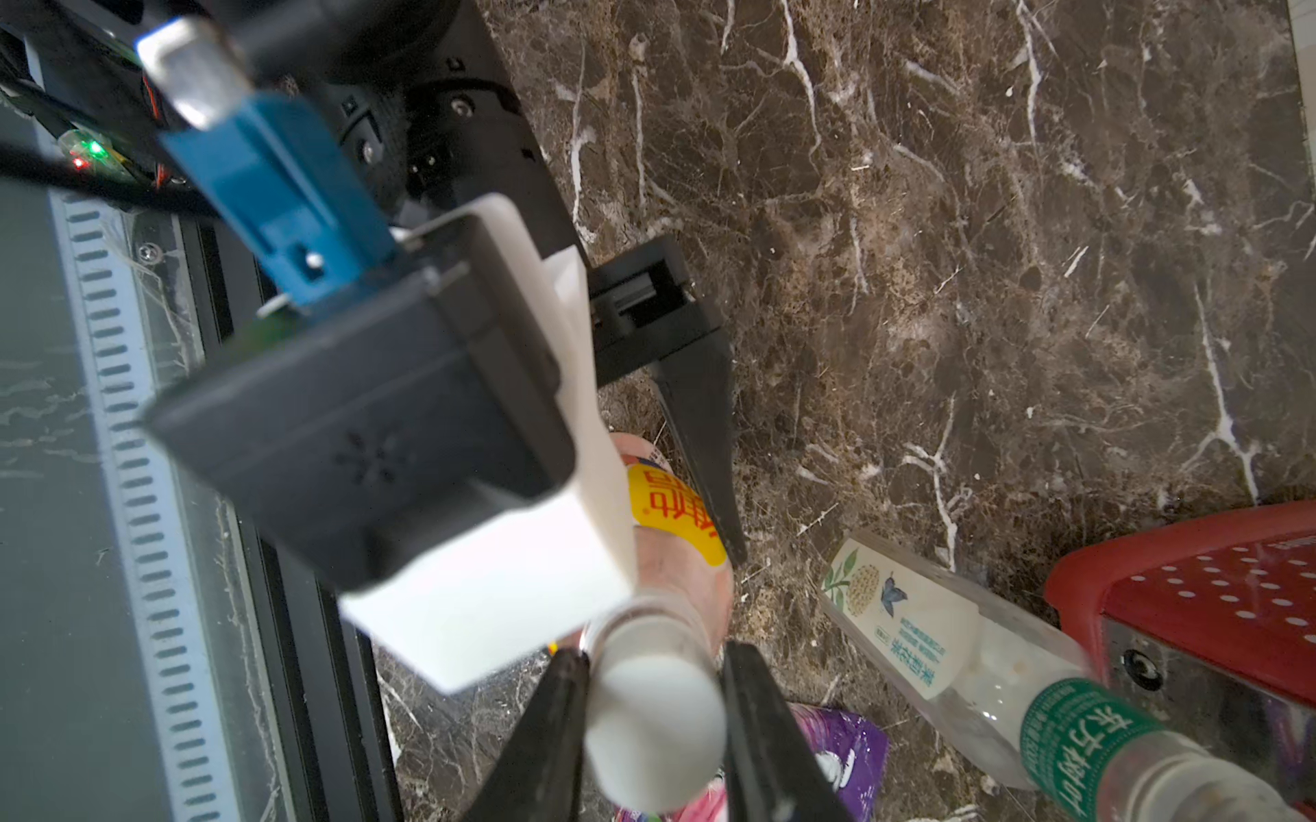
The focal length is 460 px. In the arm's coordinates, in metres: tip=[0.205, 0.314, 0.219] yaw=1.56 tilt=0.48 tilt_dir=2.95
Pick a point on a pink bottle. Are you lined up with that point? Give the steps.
Pink bottle: pixel (655, 717)
Spot straight below the gripper: (659, 671)
Offset right in the picture ≈ -0.002 m
Offset up in the picture ≈ -0.004 m
Picture right, in the arm's axes = (cos(yaw), sin(yaw)) = (cos(1.56), sin(1.56)) = (0.011, 1.000)
Picture up, in the arm's axes = (-sin(yaw), cos(yaw)) = (-1.000, 0.011)
Move = offset right · picture right + offset up · picture up = -0.002 · (0.011, 1.000) + (-0.004) · (-1.000, 0.011) = (0.004, -0.002) m
Goal = tip + move = (0.205, 0.314) + (0.004, -0.002) = (0.209, 0.312) m
Length of the move = √(0.004² + (-0.002)²) = 0.004 m
Lined up (within 0.02 m)? 0.004 < 0.02, so yes
